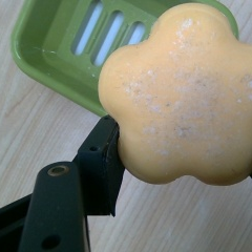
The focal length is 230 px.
Between point (170, 228) and point (206, 31), the one closer to the camera is point (206, 31).
Seen from the camera, the green dish @ (52, 49) lies at a depth of 0.163 meters.
The depth of point (169, 32) is 0.068 meters.
Point (68, 80) lies at roughly 0.148 meters from the camera.
The scene depth at point (14, 220) is 0.070 meters.
The estimated distance from point (14, 220) to the green dish @ (52, 49) is 0.123 meters.
From the lens, point (32, 200) is about 0.062 meters away.
The real-world distance between point (206, 31) and point (170, 228) is approximately 0.160 meters.
